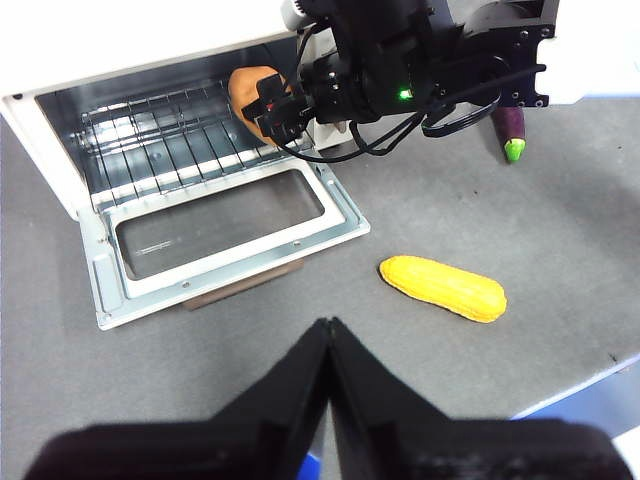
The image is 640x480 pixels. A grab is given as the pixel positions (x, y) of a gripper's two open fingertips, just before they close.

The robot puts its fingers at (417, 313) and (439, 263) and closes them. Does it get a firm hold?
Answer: Yes

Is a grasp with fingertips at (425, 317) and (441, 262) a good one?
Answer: Yes

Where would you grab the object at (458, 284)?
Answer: [[404, 252], [417, 318]]

